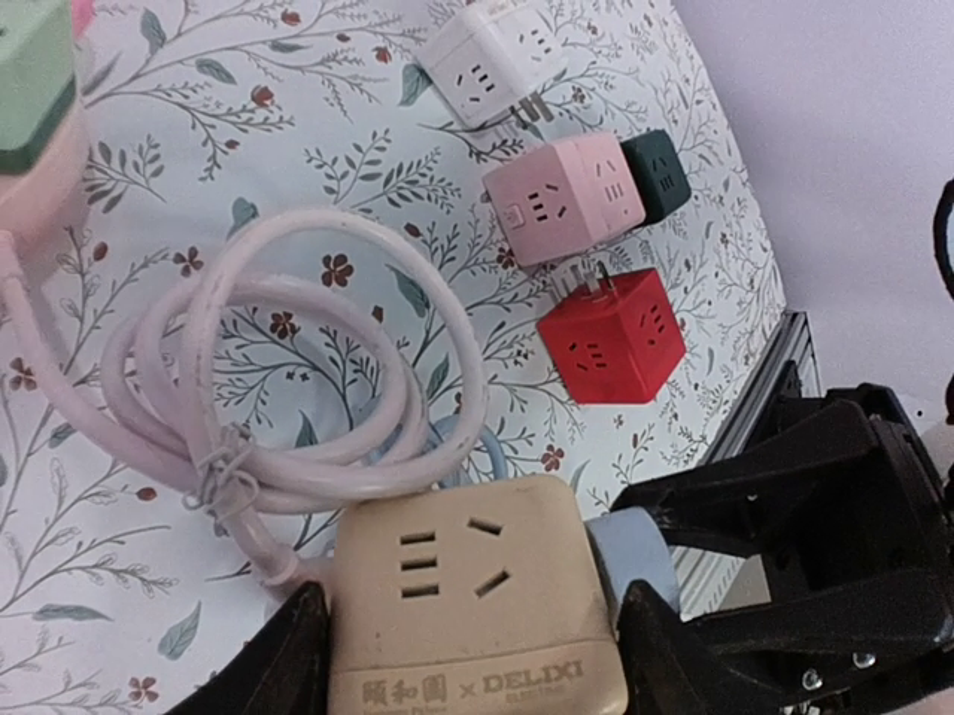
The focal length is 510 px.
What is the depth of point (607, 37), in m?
0.383
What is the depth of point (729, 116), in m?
0.558
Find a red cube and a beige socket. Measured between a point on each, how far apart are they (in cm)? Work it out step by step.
Red cube: at (611, 335), depth: about 26.3 cm
Beige socket: at (470, 604), depth: about 8.7 cm
Gap in the image plane: about 9.3 cm
Depth gap = 26.3 - 8.7 = 17.6 cm
Straight-line distance = sqrt(gap in the image plane^2 + depth gap^2) = sqrt(9.3^2 + 17.6^2) = 19.9 cm
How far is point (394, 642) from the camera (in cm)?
8.2
